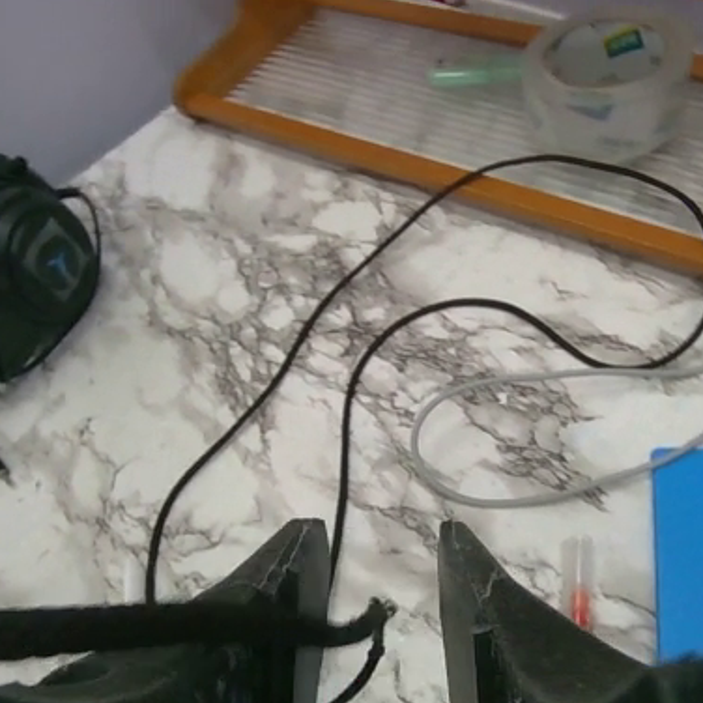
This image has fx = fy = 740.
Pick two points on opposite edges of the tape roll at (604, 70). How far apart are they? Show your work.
Physical size ≈ 10.3 cm
Opposite edges: (524, 85), (685, 85)
Size in pixels = 685 − 524 = 161 px
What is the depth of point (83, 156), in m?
0.697
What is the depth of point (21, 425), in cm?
50.7
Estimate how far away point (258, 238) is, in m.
0.555
